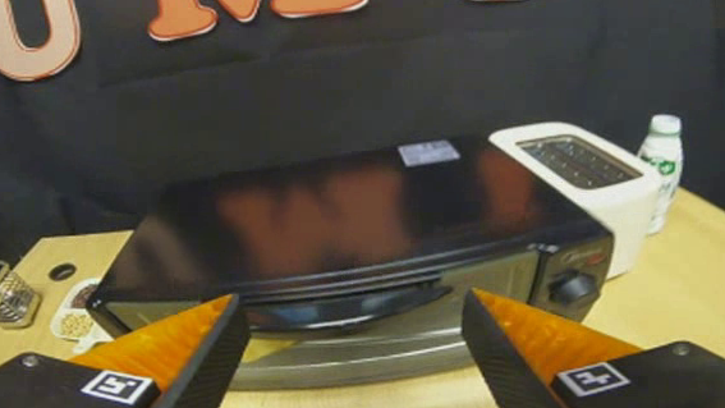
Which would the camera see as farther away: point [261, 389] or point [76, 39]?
point [76, 39]

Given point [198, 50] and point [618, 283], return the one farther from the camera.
Point [198, 50] is the more distant one.

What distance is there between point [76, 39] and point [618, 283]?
They're about 0.971 m apart.

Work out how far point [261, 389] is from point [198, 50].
Close to 0.607 m.

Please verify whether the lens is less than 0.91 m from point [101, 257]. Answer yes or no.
Yes

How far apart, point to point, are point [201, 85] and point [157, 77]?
About 0.086 m apart.

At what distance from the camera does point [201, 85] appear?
About 0.676 m.

